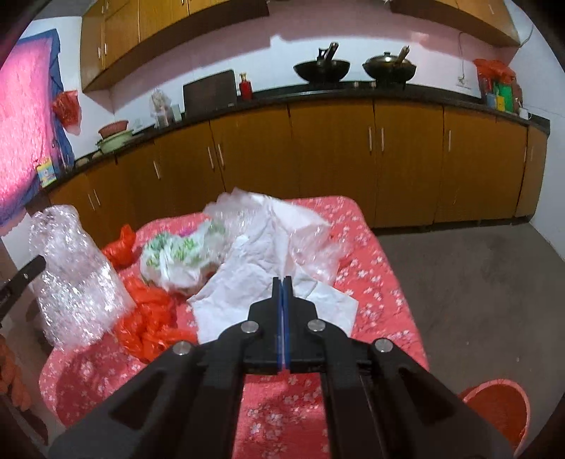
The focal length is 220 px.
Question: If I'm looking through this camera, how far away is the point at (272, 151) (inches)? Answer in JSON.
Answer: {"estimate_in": 37.7}

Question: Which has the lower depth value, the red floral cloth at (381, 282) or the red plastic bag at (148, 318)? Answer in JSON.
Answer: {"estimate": "red plastic bag"}

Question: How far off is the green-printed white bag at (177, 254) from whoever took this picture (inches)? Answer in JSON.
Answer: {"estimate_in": 9.9}

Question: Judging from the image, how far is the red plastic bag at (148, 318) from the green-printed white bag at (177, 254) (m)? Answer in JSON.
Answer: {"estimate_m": 0.089}

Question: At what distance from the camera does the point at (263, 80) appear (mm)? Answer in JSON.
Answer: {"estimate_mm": 1224}

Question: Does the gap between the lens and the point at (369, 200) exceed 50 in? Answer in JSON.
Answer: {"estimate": false}

